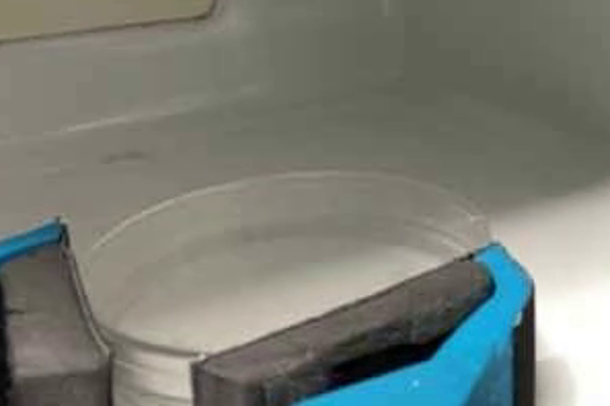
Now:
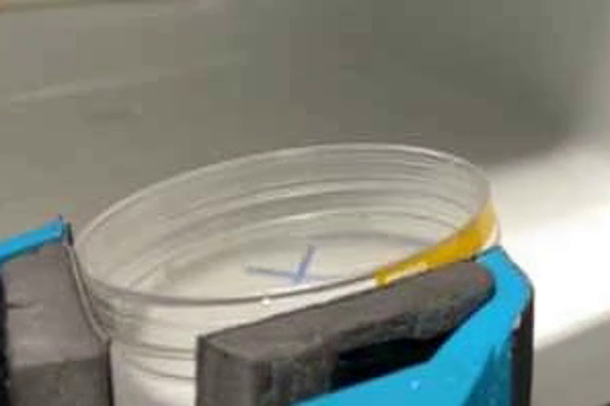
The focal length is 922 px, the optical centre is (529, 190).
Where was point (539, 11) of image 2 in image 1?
[596, 20]
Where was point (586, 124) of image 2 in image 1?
out of view
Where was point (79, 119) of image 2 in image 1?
[85, 163]
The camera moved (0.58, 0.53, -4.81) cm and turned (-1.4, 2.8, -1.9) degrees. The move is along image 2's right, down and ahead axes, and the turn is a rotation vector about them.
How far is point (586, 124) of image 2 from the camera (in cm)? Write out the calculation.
Same point in image 1: out of view, so can't triangulate
Estimated depth ~ 34.4 cm
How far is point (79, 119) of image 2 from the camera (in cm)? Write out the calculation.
Same point in image 1: (85, 163)
Lens distortion: small
With the camera's turn undone = (85, 163) rotated by (1.4, -2.8, 1.9) degrees = (29, 124)
Parallax in x = 29 - 79 = -50 px
Pixels from centre = 29 - 529 = -500 px
Depth = (focal length * move right - pixels from centre * move ahead) / parallax = (922 * 0.58 - (-500) * (-4.81)) / (-50) = (534.76 - 2405) / (-50) = -1870.24 / (-50) = 37.4 cm
